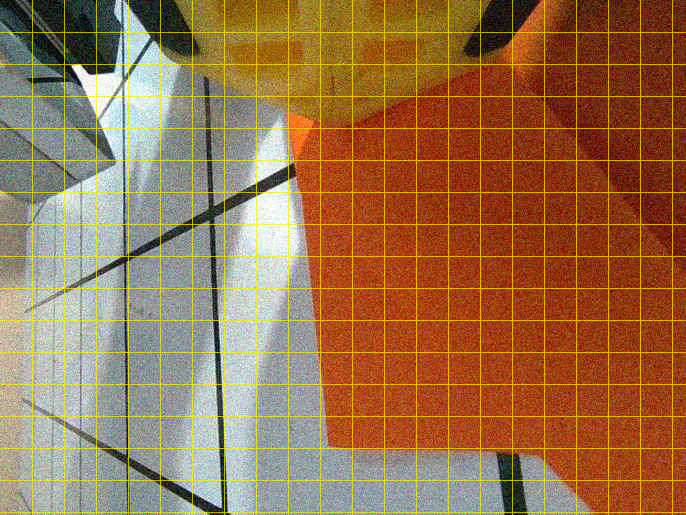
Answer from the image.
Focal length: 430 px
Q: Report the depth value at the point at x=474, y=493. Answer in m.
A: Approximately 0.073m.
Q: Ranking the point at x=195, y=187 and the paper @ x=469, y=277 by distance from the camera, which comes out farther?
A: The point at x=195, y=187.
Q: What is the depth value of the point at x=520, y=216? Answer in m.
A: Approximately 0.067m.
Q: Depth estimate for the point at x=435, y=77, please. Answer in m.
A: Approximately 0.071m.
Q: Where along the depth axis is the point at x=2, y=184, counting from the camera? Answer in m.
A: Approximately 0.095m.
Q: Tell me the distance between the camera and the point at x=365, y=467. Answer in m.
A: Approximately 0.091m.
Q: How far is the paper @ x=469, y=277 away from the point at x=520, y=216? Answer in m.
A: Approximately 0.013m.
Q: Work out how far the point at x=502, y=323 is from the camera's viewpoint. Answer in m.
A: Approximately 0.068m.
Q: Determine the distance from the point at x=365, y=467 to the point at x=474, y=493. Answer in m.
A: Approximately 0.026m.
